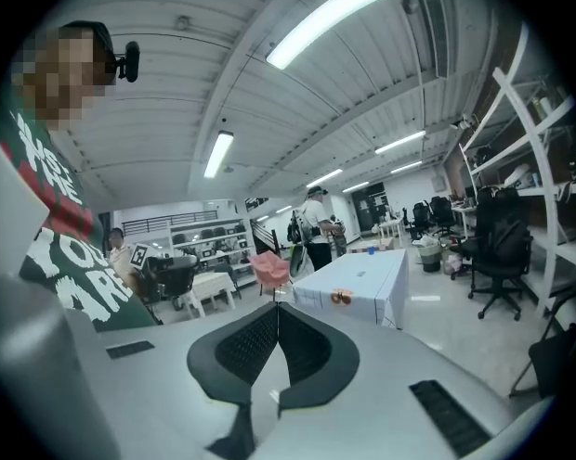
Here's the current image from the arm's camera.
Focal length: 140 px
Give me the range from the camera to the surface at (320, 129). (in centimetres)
232.2cm

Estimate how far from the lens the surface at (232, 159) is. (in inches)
105.9in

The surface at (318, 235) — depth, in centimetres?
173.9cm

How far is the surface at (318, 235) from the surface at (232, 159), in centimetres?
239.5cm

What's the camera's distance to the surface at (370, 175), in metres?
5.172m

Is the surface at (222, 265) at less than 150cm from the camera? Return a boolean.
False

